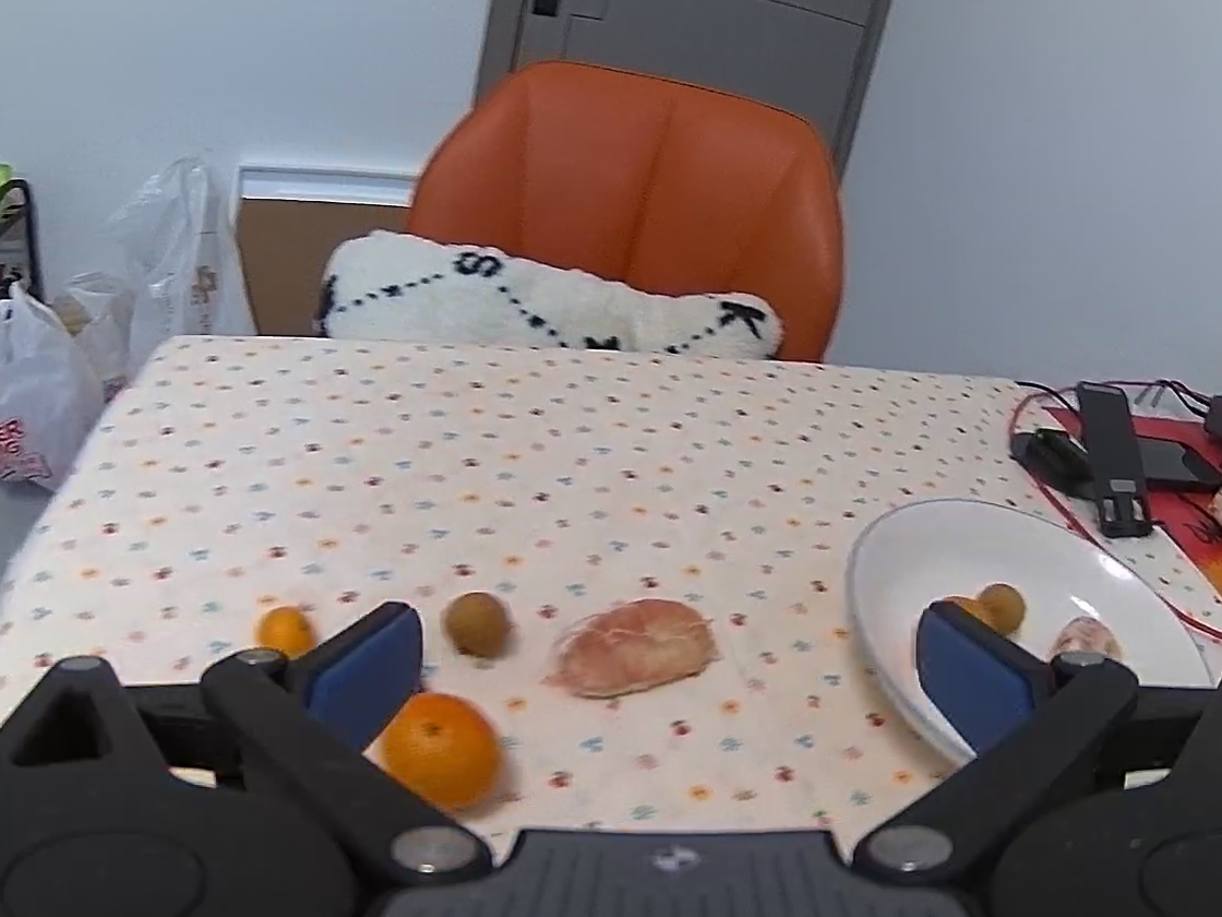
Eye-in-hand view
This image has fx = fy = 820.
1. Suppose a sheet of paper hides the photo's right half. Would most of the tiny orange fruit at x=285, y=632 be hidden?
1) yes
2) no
2)
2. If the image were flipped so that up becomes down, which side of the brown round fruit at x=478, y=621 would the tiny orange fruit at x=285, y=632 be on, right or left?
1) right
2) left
2)
